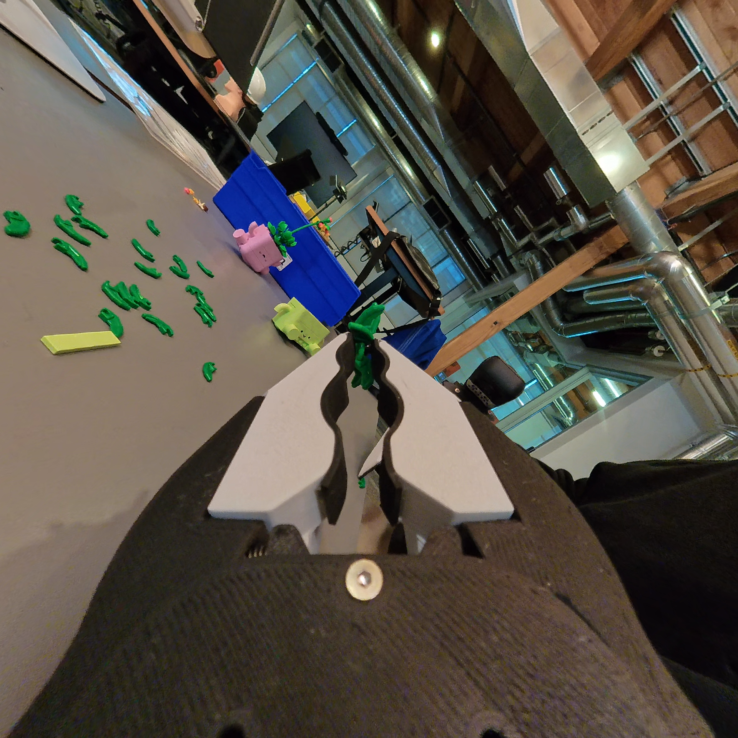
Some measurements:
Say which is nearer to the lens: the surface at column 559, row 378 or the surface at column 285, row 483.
That's the surface at column 285, row 483.
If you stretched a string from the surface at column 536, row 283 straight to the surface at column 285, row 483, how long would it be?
The distance is about 3.31 m.
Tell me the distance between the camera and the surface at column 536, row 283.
About 2.87 m.
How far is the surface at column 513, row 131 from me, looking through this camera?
Maybe 3.71 m.
